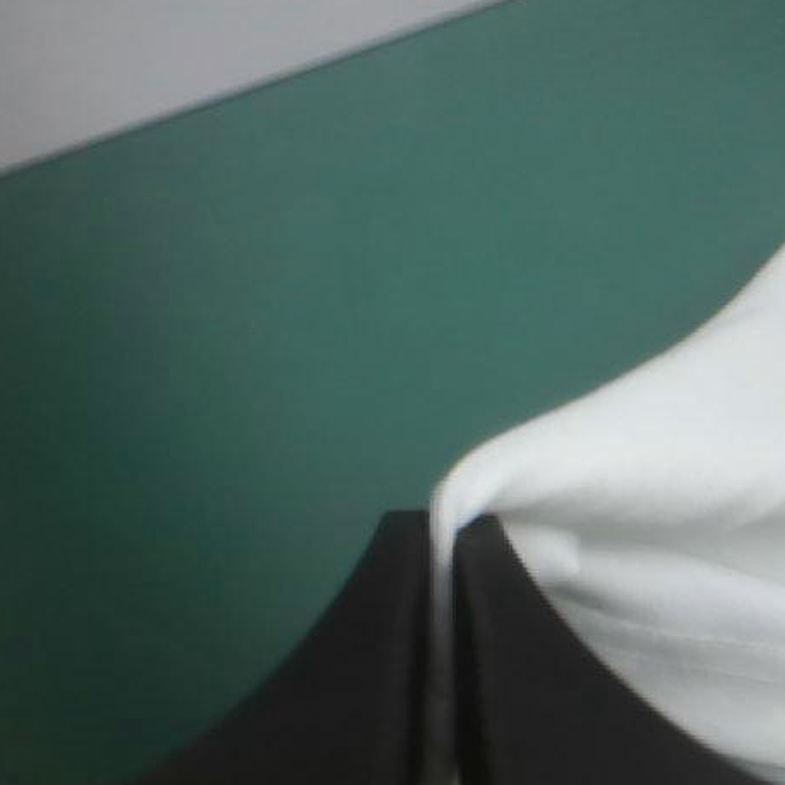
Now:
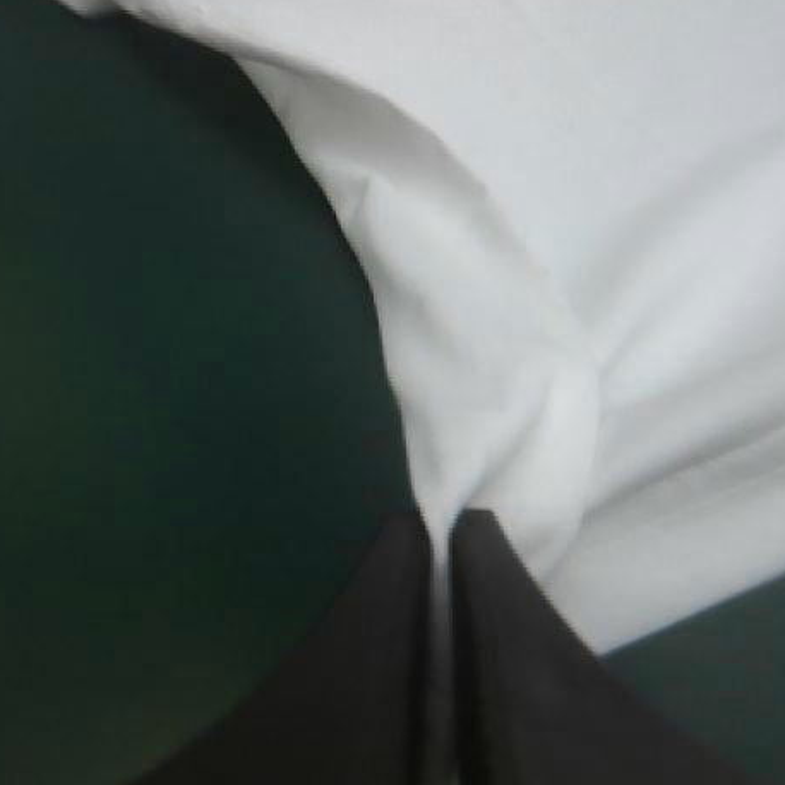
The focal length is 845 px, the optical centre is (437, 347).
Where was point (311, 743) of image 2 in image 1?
on the gripper
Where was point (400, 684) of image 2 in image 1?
on the gripper
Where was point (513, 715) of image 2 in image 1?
on the gripper
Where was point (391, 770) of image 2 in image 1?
on the gripper
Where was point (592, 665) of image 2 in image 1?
on the gripper
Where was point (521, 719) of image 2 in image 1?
on the gripper
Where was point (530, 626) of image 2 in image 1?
on the gripper
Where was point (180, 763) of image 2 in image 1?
on the gripper
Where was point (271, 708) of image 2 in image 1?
on the gripper
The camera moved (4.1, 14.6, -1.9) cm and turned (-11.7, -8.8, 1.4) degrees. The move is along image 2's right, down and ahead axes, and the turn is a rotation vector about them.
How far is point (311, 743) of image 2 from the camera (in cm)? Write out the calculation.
Same point in image 1: it moves with the camera, so can't triangulate
Depth by eye ≈ 6.5 cm
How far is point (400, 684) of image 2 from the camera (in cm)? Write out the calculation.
Same point in image 1: it moves with the camera, so can't triangulate
Depth by eye ≈ 7.8 cm
